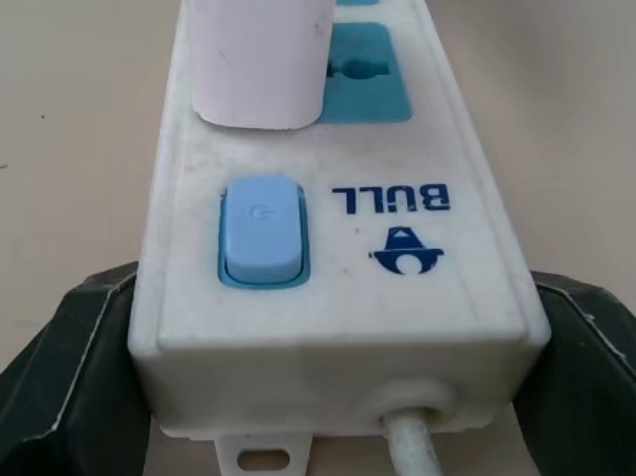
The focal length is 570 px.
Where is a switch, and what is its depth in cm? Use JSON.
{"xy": [262, 233], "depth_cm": 7.8}
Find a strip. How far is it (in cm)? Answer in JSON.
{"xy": [400, 242], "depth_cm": 8.1}
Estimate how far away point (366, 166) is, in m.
0.091
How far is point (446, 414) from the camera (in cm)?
8.2
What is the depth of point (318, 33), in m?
0.084
